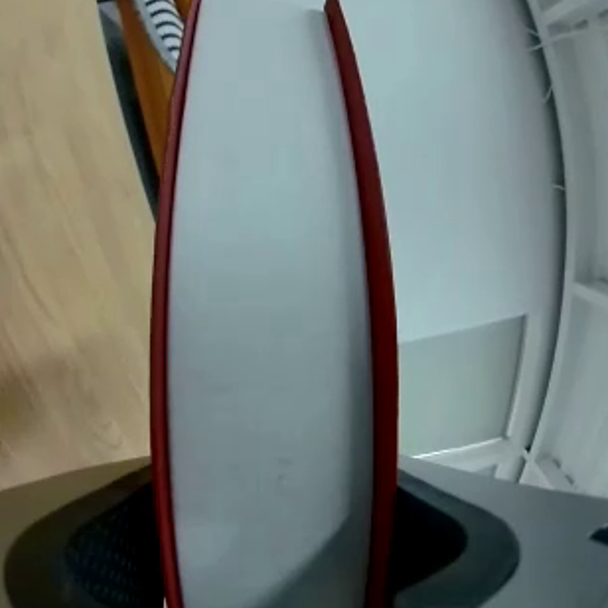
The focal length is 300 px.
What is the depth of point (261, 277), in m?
0.080
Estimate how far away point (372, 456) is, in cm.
7.7
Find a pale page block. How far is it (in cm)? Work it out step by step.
Location: (267, 389)
Edges: (151, 362), (397, 362)
Size in pixels = 397 - 151 = 246 px
True size ≈ 6.9 cm
Depth = focal length * true size / size in pixels = 300 * 6.9 / 246 = 8.4 cm
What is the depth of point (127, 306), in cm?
37.4
